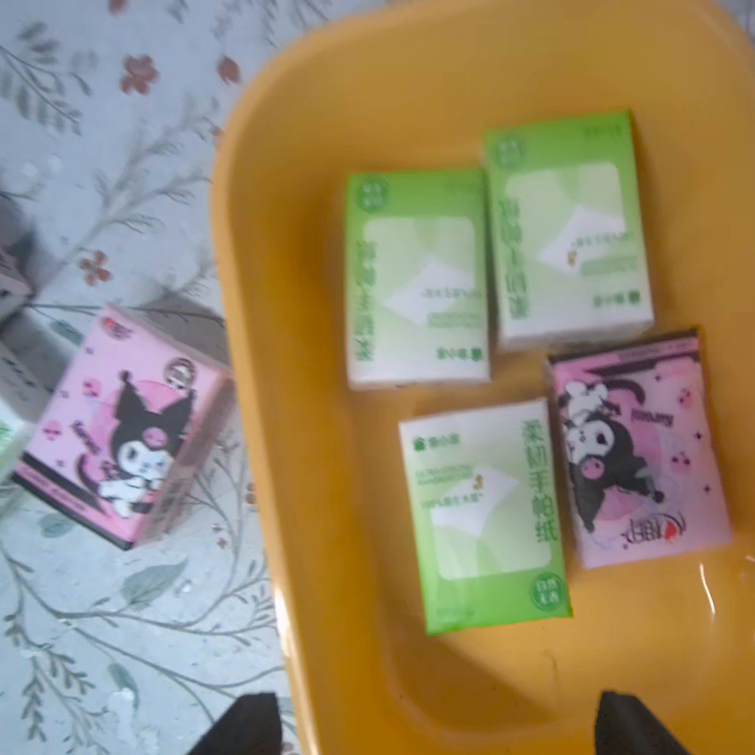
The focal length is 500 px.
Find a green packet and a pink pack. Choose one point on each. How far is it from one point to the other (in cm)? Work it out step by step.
Green packet: pixel (478, 454), depth ≈ 17.6 cm
Pink pack: pixel (649, 507), depth ≈ 17.6 cm
Gap across the image ≈ 6.2 cm
Depth gap = 17.6 − 17.6 = 0.0 cm
Total distance = √(gap across the image² + depth gap²) = √(6.2² + 0.0²) = 6.2 cm
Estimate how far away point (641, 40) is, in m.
0.161
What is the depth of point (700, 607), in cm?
20.2
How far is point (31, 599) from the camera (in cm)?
21.4
